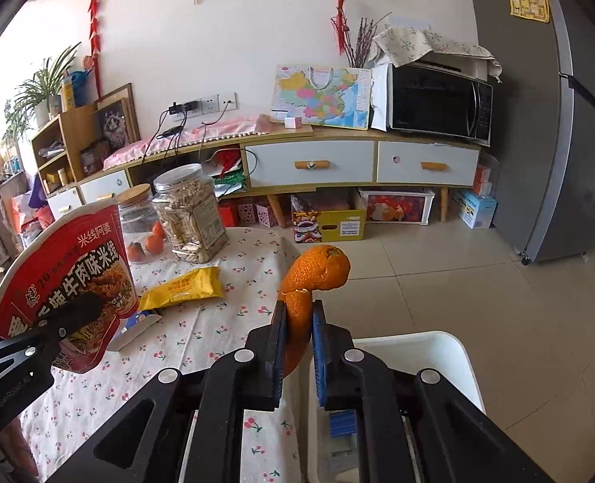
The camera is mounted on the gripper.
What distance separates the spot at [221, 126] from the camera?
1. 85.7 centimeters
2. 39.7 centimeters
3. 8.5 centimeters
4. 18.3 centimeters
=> 1
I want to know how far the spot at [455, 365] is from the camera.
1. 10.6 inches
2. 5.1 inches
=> 1
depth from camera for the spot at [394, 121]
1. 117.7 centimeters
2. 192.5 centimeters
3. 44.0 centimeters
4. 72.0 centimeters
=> 4
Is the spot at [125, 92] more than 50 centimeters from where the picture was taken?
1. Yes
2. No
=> 1
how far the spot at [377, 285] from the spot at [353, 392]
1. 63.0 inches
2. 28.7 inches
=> 2
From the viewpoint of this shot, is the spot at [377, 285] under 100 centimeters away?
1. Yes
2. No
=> 1
